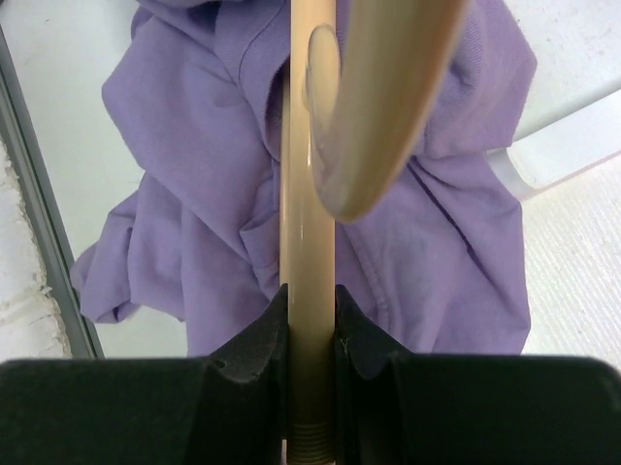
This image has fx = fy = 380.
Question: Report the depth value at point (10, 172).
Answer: about 0.27 m

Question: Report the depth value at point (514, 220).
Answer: about 0.19 m

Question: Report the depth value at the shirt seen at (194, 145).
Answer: about 0.18 m

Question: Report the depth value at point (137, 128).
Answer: about 0.18 m

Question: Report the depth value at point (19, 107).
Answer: about 0.29 m

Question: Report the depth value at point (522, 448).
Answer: about 0.03 m

